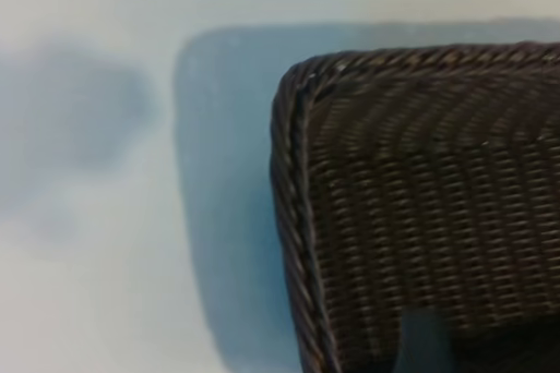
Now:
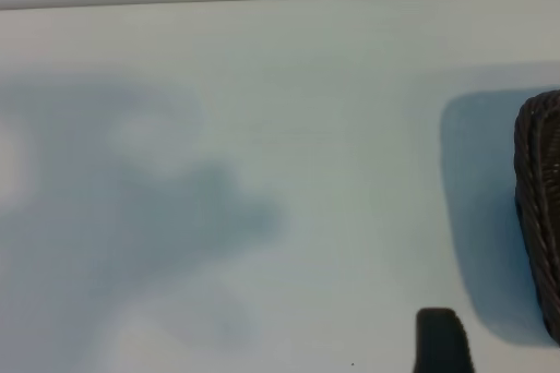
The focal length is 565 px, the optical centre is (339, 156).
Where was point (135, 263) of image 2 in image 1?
out of view
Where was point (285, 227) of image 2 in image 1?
out of view
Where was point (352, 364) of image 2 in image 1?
out of view
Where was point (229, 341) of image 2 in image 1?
out of view
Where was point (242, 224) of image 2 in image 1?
out of view
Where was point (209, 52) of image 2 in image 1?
out of view
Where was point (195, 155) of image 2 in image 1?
out of view
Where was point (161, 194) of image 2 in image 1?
out of view
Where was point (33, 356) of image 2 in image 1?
out of view
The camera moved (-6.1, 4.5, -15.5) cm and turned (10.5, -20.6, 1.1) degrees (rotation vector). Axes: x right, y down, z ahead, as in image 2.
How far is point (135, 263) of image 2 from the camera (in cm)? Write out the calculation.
In image 1: out of view, so can't triangulate
Depth ≈ 41.9 cm
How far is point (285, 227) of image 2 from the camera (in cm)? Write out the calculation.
In image 1: out of view, so can't triangulate
Depth ≈ 44.2 cm
